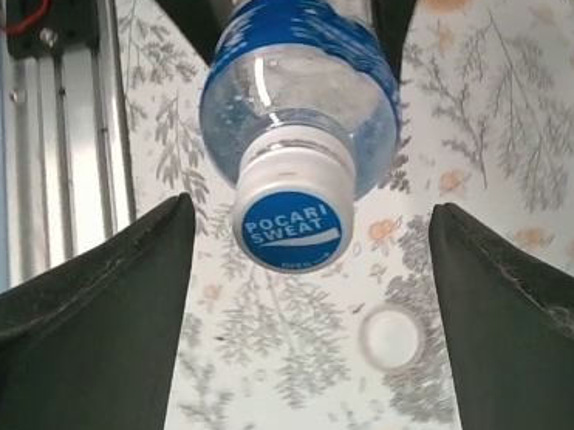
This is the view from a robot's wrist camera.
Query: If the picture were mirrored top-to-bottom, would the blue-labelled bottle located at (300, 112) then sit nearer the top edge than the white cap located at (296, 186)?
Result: no
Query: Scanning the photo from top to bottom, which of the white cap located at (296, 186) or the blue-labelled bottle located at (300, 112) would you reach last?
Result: the white cap
